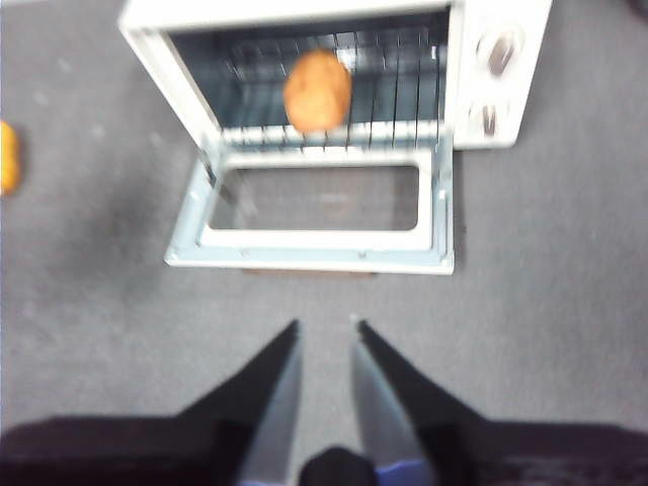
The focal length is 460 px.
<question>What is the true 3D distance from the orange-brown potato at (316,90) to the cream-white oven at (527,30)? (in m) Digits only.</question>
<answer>0.187</answer>
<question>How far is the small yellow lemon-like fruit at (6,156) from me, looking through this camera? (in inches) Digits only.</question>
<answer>24.2</answer>
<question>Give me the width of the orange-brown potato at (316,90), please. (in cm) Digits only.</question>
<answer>6.9</answer>
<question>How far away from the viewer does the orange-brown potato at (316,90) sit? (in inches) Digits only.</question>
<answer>17.2</answer>
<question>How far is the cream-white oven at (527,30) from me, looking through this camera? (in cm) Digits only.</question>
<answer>36.9</answer>
